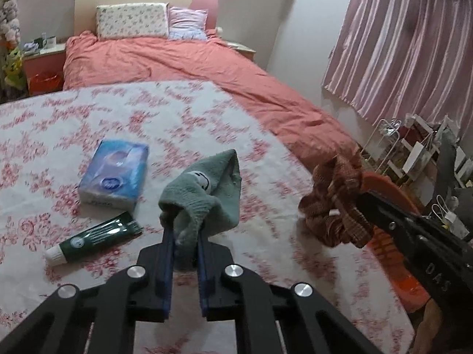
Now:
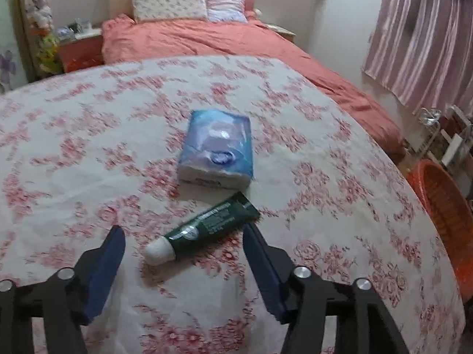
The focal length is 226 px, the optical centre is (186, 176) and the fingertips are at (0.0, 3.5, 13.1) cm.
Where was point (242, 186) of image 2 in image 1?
[129, 207]
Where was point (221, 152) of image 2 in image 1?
[112, 178]
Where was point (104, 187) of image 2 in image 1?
[27, 205]
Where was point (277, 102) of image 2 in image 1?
[191, 127]
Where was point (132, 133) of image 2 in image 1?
[54, 160]
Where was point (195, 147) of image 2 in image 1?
[92, 174]
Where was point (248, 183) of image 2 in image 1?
[134, 204]
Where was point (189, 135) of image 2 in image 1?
[91, 164]
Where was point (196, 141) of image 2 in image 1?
[95, 169]
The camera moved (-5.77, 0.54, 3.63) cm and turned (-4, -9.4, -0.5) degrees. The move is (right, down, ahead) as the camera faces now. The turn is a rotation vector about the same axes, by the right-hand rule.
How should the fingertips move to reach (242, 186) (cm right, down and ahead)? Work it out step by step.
Same point in image 1: (129, 207)
Lens distortion: small
With the camera's turn undone = (129, 207) rotated by (4, 9.4, 0.5) degrees = (167, 190)
Shift in x = 167 − 242 = -75 px
Pixels from centre = 167 − 186 = -19 px
Depth = (focal length × move right − pixels from centre × move ahead) ÷ shift = (226 × (-5.77) − (-19) × 3.63) ÷ (-75) = (-1304.02 − (-68.97)) ÷ (-75) = -1235.05 ÷ (-75) = 16.5 cm
Right of the camera ≈ 4.2 cm
Down from the camera ≈ 0.8 cm
From the fingertips = (right, down, depth) − fingertips = (4.2, 0.8, 16.5) − (0.0, 3.5, 13.1) = (4.2, -2.7, 3.4) cm
Would closing now pinch that exact spot? no
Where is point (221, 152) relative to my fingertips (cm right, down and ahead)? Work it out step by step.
Same point in image 1: (112, 178)
Lens distortion: small
With the camera's turn undone = (112, 178) rotated by (4, 9.4, 0.5) degrees = (151, 162)
Shift in x = 151 − 221 = -70 px
Pixels from centre = 151 − 186 = -35 px
Depth = (focal length × move right − pixels from centre × move ahead) ÷ shift = (226 × (-5.77) − (-35) × 3.63) ÷ (-70) = (-1304.02 − (-127.05)) ÷ (-70) = -1176.97 ÷ (-70) = 16.8 cm
Right of the camera = (x − centre x) × depth ÷ focal length = (221 − 186) × 16.8 ÷ 226 = 2.6 cm
Down from the camera = (y − centre y) × depth ÷ focal length = (152 − 176) × 16.8 ÷ 226 = -1.8 cm
From the fingertips = (right, down, depth) − fingertips = (2.6, -1.8, 16.8) − (0.0, 3.5, 13.1) = (2.6, -5.3, 3.7) cm
Would closing now pinch that exact spot? no
